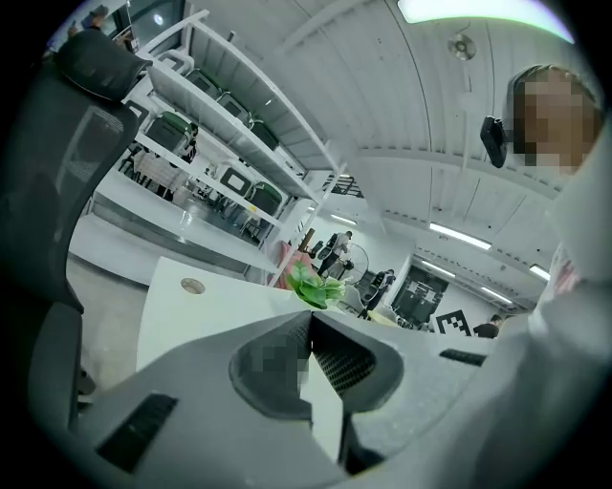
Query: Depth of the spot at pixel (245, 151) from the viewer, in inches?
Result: 45.2 in
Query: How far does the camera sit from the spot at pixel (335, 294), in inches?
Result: 14.8 in
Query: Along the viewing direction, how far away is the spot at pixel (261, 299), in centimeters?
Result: 41.2 cm
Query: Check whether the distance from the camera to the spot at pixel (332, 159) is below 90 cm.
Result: no
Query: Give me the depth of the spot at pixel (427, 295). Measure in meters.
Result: 4.206 m
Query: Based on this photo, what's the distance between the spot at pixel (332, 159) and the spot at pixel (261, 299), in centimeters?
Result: 144.6 cm
